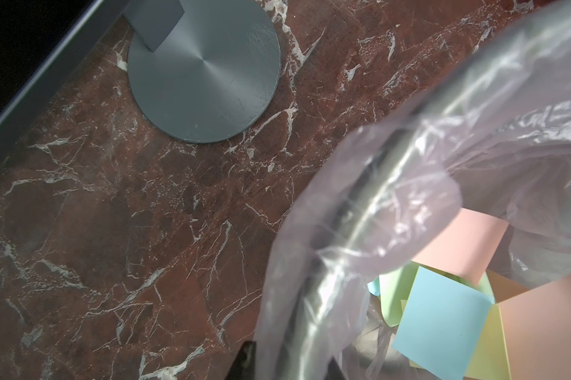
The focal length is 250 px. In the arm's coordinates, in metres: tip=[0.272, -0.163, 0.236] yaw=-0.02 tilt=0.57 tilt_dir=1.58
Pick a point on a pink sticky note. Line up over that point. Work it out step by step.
Pink sticky note: pixel (460, 251)
Spot straight below the gripper: (282, 349)
Offset right in the image ≈ 0.138 m
Offset up in the image ≈ 0.027 m
Image right, in the arm's axes = (cos(yaw), sin(yaw)) = (cos(-0.02), sin(-0.02)) = (1.000, -0.020)
Image up, in the arm's axes = (-sin(yaw), cos(yaw)) = (0.020, 1.000)
Move = offset right · image right + offset up · image up = 0.138 · (1.000, -0.020) + 0.027 · (0.020, 1.000) = (0.139, 0.024) m
New position = tip + move = (0.272, -0.163) + (0.139, 0.024) = (0.411, -0.139) m
Length of the move = √(0.139² + 0.024²) = 0.141 m
Lined up already (within 0.02 m)? 0.141 ≥ 0.02, so no
